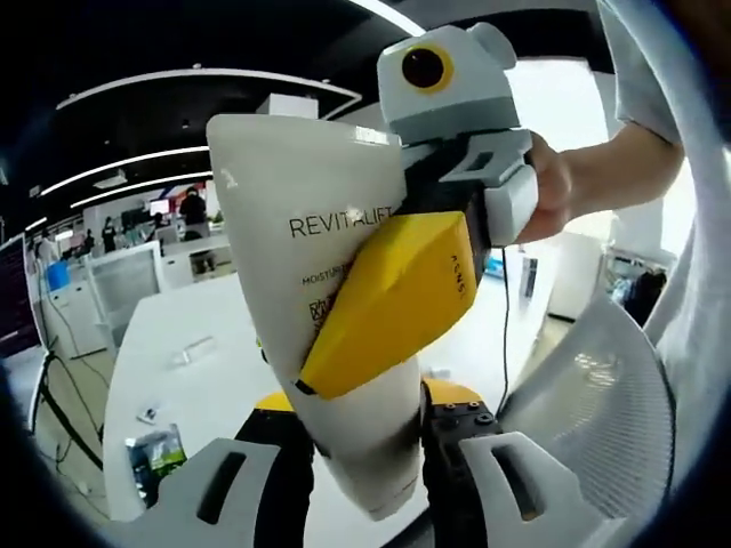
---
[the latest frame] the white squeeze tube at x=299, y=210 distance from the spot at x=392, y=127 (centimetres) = 10.5
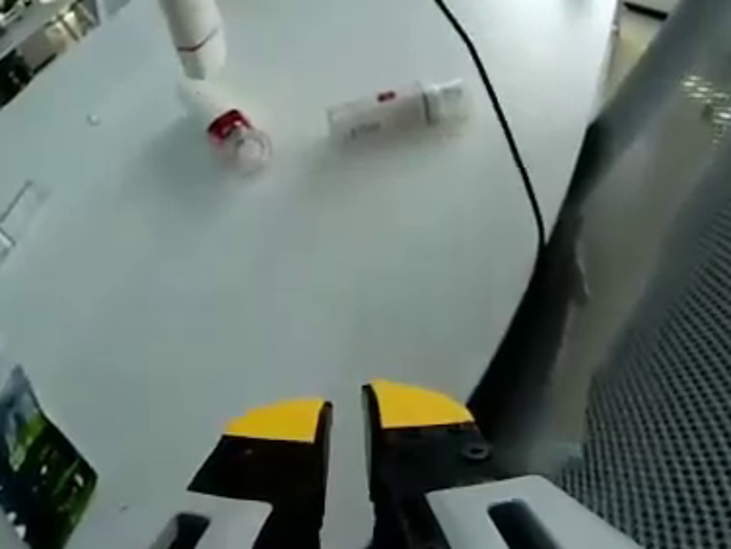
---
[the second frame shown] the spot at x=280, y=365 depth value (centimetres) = 24.6
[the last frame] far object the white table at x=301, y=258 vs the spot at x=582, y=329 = white table at x=301, y=258
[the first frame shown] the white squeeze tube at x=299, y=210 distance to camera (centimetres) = 4.5
